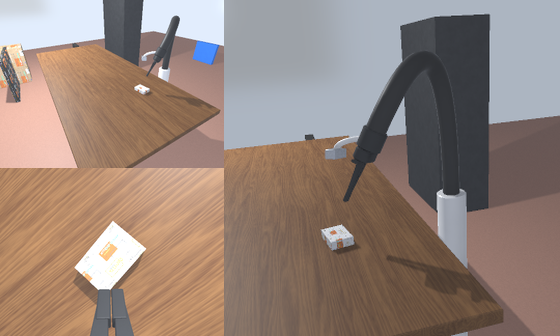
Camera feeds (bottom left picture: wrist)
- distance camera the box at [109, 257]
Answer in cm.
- Approximately 18.5 cm.
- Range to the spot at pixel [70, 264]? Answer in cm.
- About 21.8 cm.
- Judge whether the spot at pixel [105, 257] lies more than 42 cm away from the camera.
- No
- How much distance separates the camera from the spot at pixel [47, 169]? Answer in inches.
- The camera is 9.1 in from the spot at pixel [47, 169].
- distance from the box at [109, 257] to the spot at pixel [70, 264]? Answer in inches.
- ~2.8 in
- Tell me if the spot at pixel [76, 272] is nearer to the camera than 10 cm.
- No
